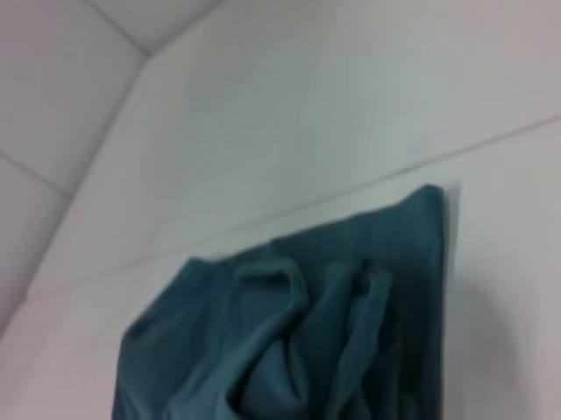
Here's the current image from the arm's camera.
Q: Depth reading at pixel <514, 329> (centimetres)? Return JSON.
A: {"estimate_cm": 27.9}
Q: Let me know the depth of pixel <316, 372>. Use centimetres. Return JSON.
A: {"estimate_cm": 27.3}
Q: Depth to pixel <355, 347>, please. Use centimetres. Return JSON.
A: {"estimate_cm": 28.1}
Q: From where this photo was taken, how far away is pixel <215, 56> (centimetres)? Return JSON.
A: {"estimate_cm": 88.3}
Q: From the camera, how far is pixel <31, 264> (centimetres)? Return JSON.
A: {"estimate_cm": 92.6}
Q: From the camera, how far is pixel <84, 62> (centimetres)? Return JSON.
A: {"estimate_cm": 107.2}
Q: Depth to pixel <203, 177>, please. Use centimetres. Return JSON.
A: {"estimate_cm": 65.0}
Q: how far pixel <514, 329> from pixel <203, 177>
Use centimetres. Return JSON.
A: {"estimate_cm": 44.3}
